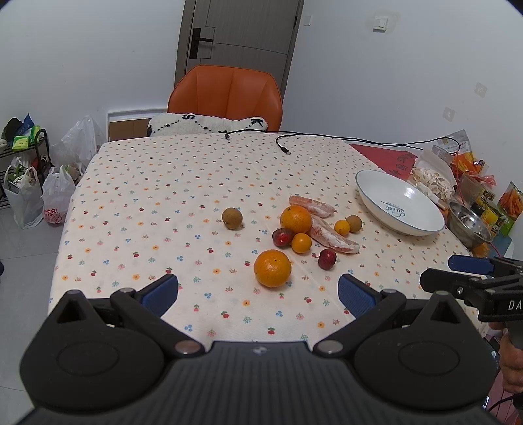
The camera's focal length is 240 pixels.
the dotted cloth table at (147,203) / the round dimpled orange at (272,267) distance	21.2 cm
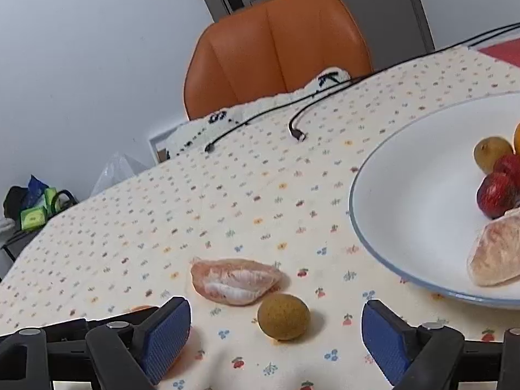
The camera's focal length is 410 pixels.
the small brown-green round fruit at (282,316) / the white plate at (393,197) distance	10.3 cm
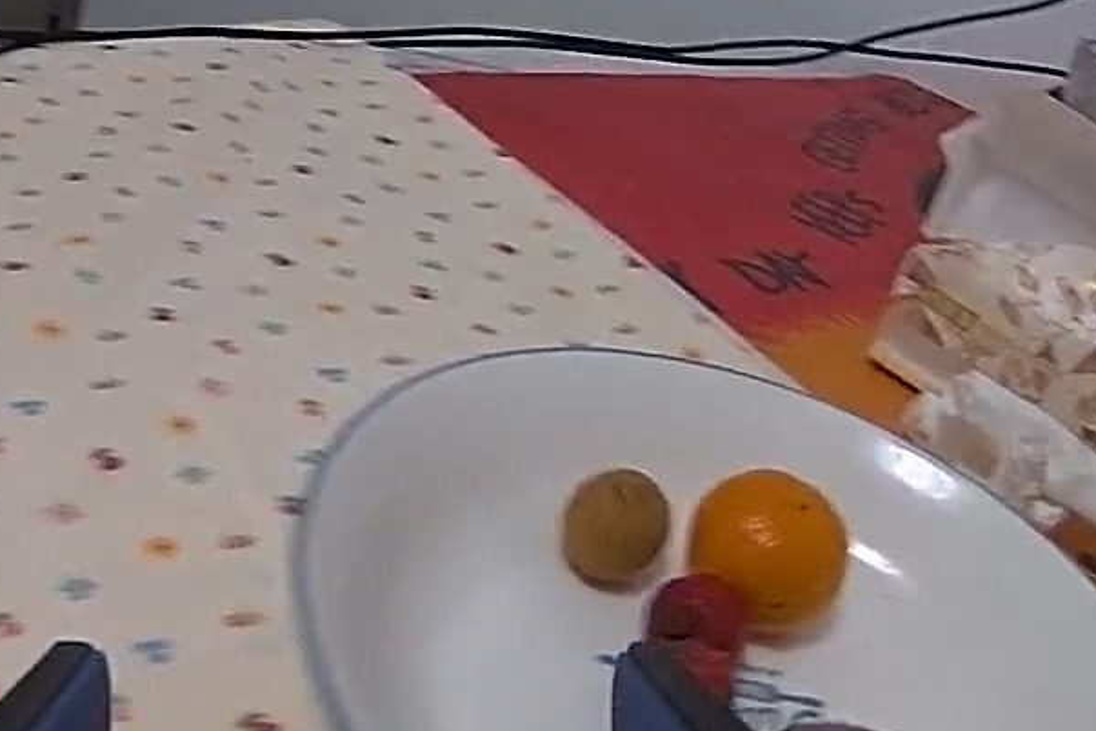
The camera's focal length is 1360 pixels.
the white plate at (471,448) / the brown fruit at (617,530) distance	3.9 cm
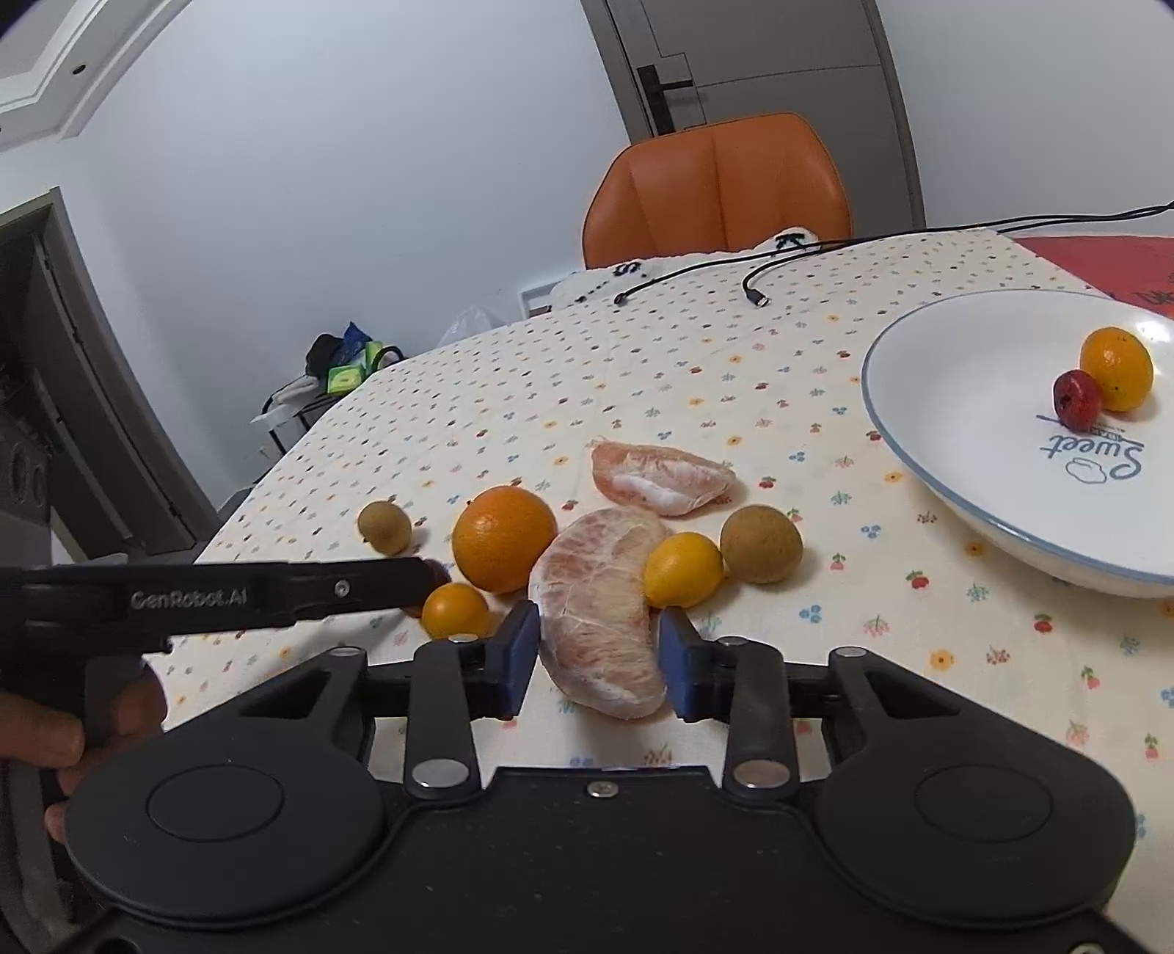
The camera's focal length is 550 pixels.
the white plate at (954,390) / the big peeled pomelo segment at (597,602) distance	18.4 cm
